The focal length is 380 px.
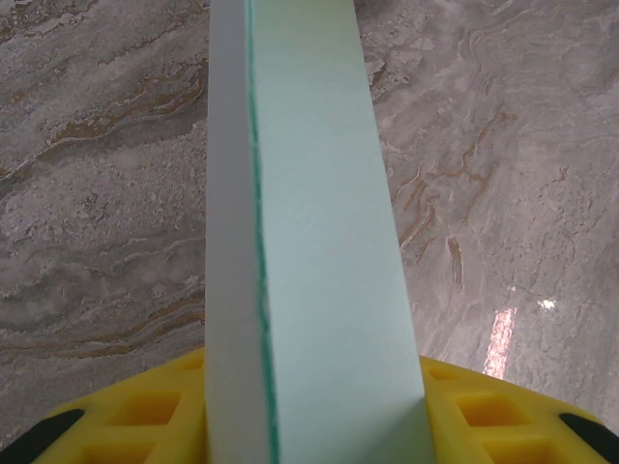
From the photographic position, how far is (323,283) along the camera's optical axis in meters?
0.07

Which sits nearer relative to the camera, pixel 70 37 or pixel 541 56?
pixel 70 37

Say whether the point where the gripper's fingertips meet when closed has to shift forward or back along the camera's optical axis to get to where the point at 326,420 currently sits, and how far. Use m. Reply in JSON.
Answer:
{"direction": "back", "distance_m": 0.033}

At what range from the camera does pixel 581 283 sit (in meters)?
0.19

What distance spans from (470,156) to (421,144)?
2.9cm

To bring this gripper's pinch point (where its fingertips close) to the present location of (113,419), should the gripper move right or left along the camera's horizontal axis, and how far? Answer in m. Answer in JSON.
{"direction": "left", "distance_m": 0.034}

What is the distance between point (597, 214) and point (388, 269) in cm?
20.0

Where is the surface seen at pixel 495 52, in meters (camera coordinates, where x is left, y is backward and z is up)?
(-0.122, -0.252, 0.121)

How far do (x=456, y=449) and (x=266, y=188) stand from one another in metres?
0.05

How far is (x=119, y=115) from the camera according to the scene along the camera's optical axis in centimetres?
20.7

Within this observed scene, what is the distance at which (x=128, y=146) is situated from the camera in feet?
0.66

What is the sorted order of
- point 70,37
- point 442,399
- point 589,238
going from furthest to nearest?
point 70,37, point 589,238, point 442,399

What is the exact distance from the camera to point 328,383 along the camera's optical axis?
0.06 meters

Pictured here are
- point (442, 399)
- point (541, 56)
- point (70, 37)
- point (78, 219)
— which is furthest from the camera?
point (541, 56)

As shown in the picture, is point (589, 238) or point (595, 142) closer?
point (589, 238)

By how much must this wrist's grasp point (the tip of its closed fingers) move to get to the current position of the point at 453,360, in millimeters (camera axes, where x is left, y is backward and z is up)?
(-62, -80, -24)

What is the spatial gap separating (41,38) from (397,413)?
0.912ft

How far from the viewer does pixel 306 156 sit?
0.253 feet

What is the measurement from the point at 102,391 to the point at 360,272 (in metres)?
0.05

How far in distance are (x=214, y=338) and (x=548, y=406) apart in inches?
2.26

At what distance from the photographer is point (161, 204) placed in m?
0.19

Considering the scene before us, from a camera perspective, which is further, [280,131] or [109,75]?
[109,75]

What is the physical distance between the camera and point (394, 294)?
72 millimetres

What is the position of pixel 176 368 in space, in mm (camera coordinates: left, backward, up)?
(28, -77, -28)

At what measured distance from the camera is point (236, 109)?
78 mm

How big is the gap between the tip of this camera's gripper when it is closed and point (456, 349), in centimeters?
10.6

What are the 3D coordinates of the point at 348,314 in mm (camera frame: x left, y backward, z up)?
(-6, -67, -14)
